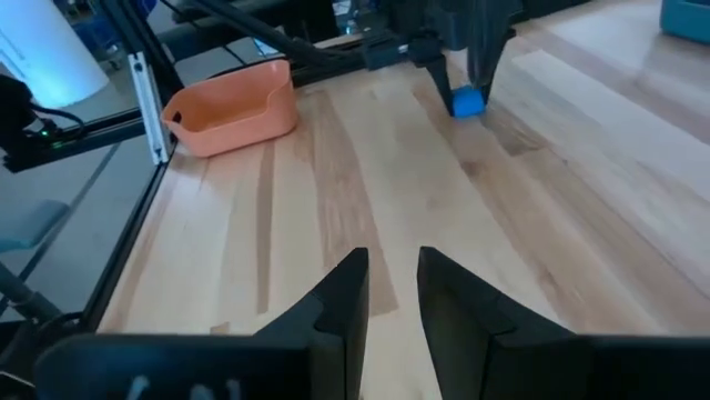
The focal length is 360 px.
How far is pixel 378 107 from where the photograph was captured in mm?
441

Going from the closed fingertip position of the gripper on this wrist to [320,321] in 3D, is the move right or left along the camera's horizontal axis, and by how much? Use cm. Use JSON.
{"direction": "left", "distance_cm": 1.8}

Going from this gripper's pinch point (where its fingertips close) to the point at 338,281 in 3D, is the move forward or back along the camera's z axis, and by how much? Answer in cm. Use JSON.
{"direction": "back", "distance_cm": 2.9}

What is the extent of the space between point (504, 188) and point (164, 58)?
18.62 inches

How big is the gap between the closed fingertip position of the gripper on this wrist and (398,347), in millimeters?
126

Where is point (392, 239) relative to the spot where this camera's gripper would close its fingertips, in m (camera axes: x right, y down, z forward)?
(0.014, 0.009, 0.169)

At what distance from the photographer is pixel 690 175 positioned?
0.26m

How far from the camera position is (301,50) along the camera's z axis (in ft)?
1.68

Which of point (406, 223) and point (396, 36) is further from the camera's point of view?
point (396, 36)

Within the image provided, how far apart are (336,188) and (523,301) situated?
189 millimetres

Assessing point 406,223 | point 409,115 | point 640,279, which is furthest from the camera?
point 409,115

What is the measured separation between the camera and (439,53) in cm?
33.0

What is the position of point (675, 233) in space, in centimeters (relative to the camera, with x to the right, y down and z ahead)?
(19.9, 1.9, 22.6)

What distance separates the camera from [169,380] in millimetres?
36

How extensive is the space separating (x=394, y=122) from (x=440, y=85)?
7.2 centimetres

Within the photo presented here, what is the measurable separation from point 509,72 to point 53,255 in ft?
1.78

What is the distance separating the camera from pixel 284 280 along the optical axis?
27.3 centimetres

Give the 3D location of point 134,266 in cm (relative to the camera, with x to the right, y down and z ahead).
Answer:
(-20.6, 5.7, 32.7)

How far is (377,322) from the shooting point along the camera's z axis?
0.752ft

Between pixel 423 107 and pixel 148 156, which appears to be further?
pixel 148 156

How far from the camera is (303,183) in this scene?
0.36 m

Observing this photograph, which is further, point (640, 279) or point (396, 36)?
point (396, 36)

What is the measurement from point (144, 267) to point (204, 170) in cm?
14.2

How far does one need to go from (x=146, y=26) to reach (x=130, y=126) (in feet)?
0.48

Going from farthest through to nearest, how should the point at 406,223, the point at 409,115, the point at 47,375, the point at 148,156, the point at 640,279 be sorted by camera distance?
the point at 148,156 > the point at 409,115 > the point at 406,223 > the point at 640,279 > the point at 47,375

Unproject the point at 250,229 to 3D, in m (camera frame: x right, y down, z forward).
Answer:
(-0.100, 0.024, 0.327)

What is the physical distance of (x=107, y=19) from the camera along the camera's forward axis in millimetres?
447
